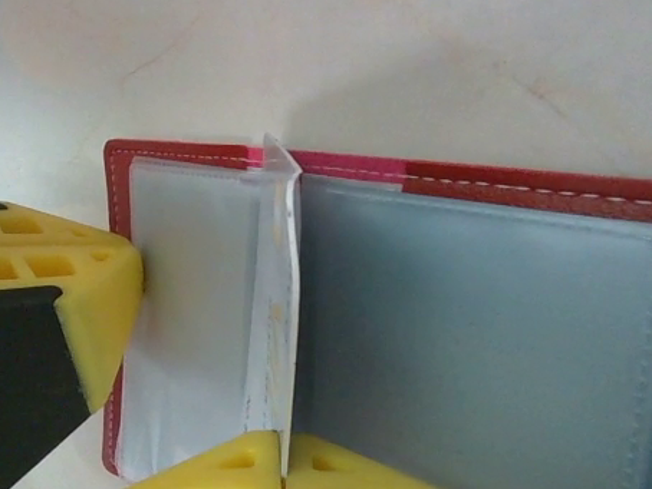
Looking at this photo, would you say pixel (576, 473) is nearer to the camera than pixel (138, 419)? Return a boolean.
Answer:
True
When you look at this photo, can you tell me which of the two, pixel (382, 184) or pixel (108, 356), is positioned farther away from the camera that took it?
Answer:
Pixel (108, 356).
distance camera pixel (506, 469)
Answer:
9.3 cm.
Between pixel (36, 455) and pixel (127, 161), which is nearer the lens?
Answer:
Pixel (36, 455).
